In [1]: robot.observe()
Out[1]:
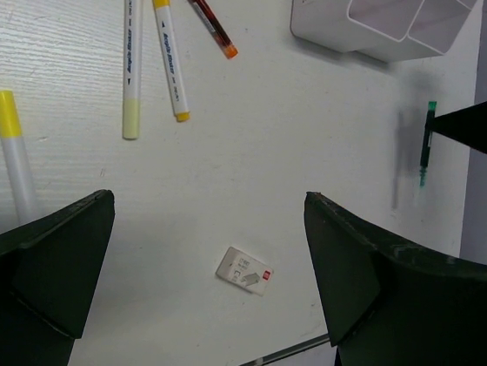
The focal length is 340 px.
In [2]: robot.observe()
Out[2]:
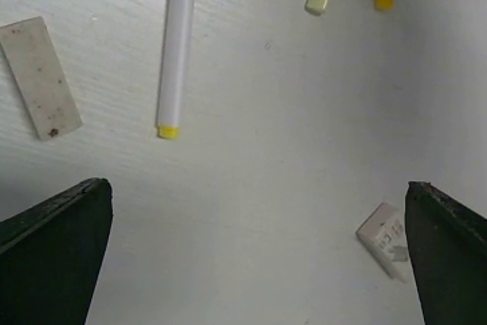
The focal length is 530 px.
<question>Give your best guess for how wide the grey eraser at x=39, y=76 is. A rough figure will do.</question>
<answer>0.02 meters</answer>
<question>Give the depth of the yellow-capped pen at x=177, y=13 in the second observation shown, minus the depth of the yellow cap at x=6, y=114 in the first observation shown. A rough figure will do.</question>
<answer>0.05 meters</answer>
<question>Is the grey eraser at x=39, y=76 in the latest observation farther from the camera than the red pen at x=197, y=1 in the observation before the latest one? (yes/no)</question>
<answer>no</answer>
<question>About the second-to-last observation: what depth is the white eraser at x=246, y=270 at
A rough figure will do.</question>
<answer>0.33 meters</answer>
